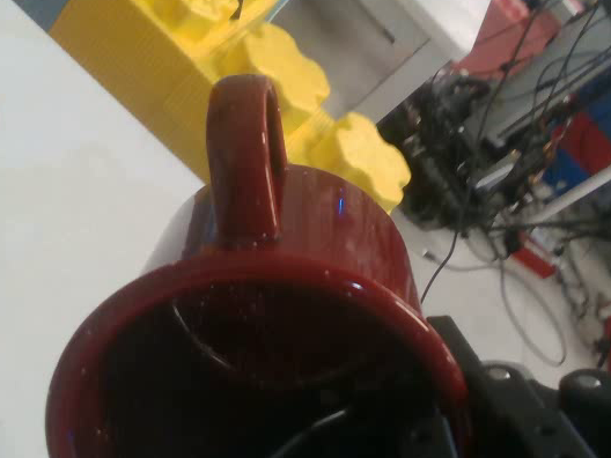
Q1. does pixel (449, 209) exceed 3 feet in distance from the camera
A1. yes

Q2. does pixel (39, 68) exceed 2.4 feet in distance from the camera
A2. no

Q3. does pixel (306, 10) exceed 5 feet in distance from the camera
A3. yes

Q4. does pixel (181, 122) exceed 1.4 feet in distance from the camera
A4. yes

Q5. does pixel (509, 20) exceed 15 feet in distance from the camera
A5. no

